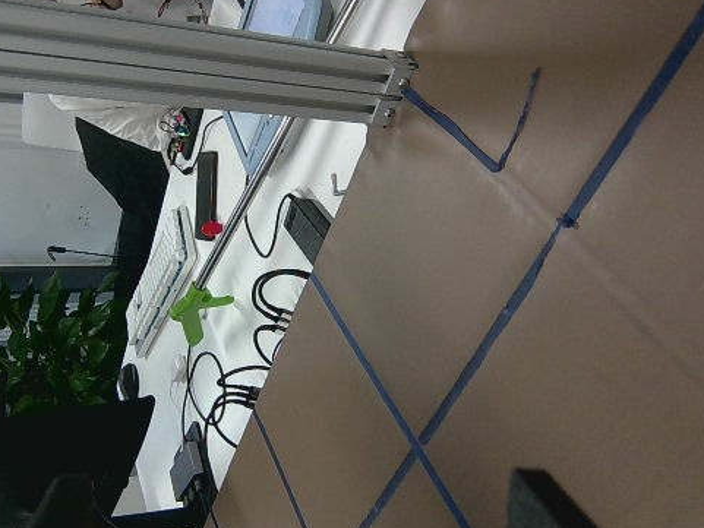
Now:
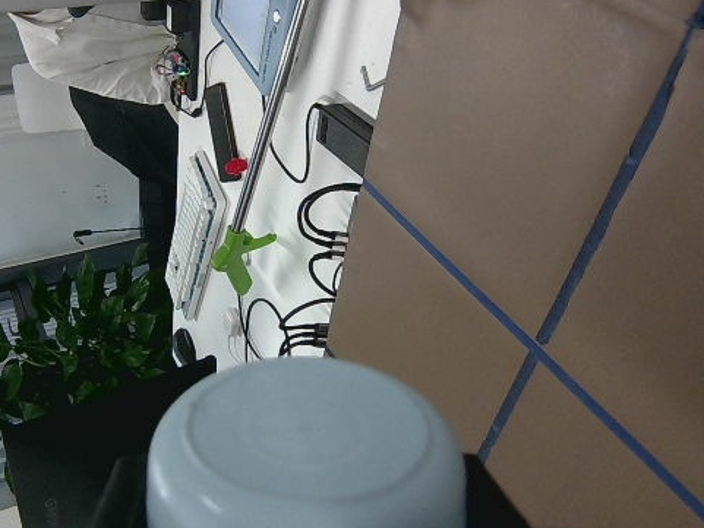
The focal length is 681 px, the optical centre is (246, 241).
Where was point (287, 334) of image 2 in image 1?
[225, 390]
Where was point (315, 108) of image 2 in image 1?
[288, 198]
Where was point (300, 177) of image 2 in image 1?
[264, 253]
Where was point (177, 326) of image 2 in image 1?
[127, 361]
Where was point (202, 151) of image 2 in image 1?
[185, 206]
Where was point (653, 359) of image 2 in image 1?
[498, 473]
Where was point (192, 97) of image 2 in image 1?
[187, 156]
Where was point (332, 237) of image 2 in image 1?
[279, 313]
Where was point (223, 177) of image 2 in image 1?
[198, 235]
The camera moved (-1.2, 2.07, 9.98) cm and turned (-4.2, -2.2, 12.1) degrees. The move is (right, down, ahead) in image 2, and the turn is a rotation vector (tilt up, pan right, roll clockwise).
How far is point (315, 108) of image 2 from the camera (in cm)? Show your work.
Match in image 1: (288, 198)
Lens distortion: small
With the camera's turn undone = (288, 198) rotated by (4.2, 2.2, -12.1) degrees = (299, 137)
Parallax in y = 137 − 108 = 29 px
Pixels from centre = 137 − 241 = -104 px
Depth = (focal length × move down − pixels from centre × move ahead) ÷ parallax = (681 × 2.07 − (-104) × 9.98) ÷ 29 = (1409.67 − (-1037.92)) ÷ 29 = 2447.59 ÷ 29 = 84.4 cm
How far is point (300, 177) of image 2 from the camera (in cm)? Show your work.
Match in image 1: (264, 253)
Lens distortion: small
With the camera's turn undone = (264, 253) rotated by (4.2, 2.2, -12.1) degrees = (287, 197)
Parallax in y = 197 − 177 = 20 px
Pixels from centre = 197 − 241 = -44 px
Depth = (focal length × move down − pixels from centre × move ahead) ÷ parallax = (681 × 2.07 − (-44) × 9.98) ÷ 20 = (1409.67 − (-439.12)) ÷ 20 = 1848.79 ÷ 20 = 92.4 cm
